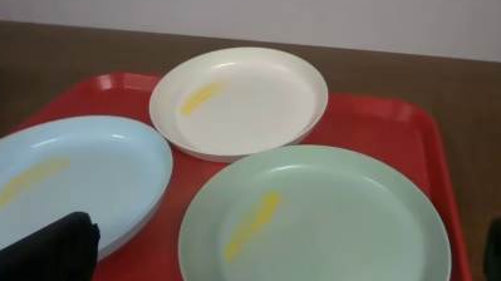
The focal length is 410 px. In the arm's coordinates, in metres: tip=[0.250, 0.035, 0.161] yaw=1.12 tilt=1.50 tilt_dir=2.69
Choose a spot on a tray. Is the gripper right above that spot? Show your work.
Tray: pixel (392, 118)
Going straight down, the gripper lands: below the image
Error right in the image ~ 0.112 m
Error up in the image ~ 0.309 m
Image right, in the arm's axes = (cos(yaw), sin(yaw)) = (cos(1.12), sin(1.12)) = (0.436, 0.900)
Image up, in the arm's axes = (-sin(yaw), cos(yaw)) = (-0.900, 0.436)
Move = error right * image right + error up * image up = 0.112 * (0.436, 0.900) + 0.309 * (-0.900, 0.436) = (-0.229, 0.236) m
Target = tip + move = (0.250, 0.035) + (-0.229, 0.236) = (0.021, 0.271) m
Length of the move = sqrt((-0.229)**2 + 0.236**2) = 0.329 m
Lined up (within 0.02 m)? 0.329 >= 0.02, so no
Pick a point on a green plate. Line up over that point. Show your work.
Green plate: pixel (317, 231)
Going straight down, the gripper lands: below the image
Error right in the image ~ 0.021 m
Error up in the image ~ 0.154 m
Image right, in the arm's axes = (cos(yaw), sin(yaw)) = (cos(1.12), sin(1.12)) = (0.436, 0.900)
Image up, in the arm's axes = (-sin(yaw), cos(yaw)) = (-0.900, 0.436)
Move = error right * image right + error up * image up = 0.021 * (0.436, 0.900) + 0.154 * (-0.900, 0.436) = (-0.129, 0.086) m
Target = tip + move = (0.250, 0.035) + (-0.129, 0.086) = (0.121, 0.121) m
Length of the move = sqrt((-0.129)**2 + 0.086**2) = 0.155 m
Lined up already (within 0.02 m)? 0.155 >= 0.02, so no
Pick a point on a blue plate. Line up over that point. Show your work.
Blue plate: pixel (42, 191)
Going straight down, the gripper lands: below the image
Error right in the image ~ -0.210 m
Error up in the image ~ 0.191 m
Image right, in the arm's axes = (cos(yaw), sin(yaw)) = (cos(1.12), sin(1.12)) = (0.436, 0.900)
Image up, in the arm's axes = (-sin(yaw), cos(yaw)) = (-0.900, 0.436)
Move = error right * image right + error up * image up = -0.210 * (0.436, 0.900) + 0.191 * (-0.900, 0.436) = (-0.263, -0.106) m
Target = tip + move = (0.250, 0.035) + (-0.263, -0.106) = (-0.013, -0.071) m
Length of the move = sqrt((-0.263)**2 + (-0.106)**2) = 0.284 m
Lined up already (within 0.02 m)? 0.284 >= 0.02, so no
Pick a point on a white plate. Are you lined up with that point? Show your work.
White plate: pixel (239, 100)
Going straight down, the gripper lands: below the image
Error right in the image ~ -0.057 m
Error up in the image ~ 0.330 m
Image right, in the arm's axes = (cos(yaw), sin(yaw)) = (cos(1.12), sin(1.12)) = (0.436, 0.900)
Image up, in the arm's axes = (-sin(yaw), cos(yaw)) = (-0.900, 0.436)
Move = error right * image right + error up * image up = -0.057 * (0.436, 0.900) + 0.330 * (-0.900, 0.436) = (-0.322, 0.093) m
Target = tip + move = (0.250, 0.035) + (-0.322, 0.093) = (-0.072, 0.128) m
Length of the move = sqrt((-0.322)**2 + 0.093**2) = 0.335 m
Lined up (within 0.02 m)? 0.335 >= 0.02, so no
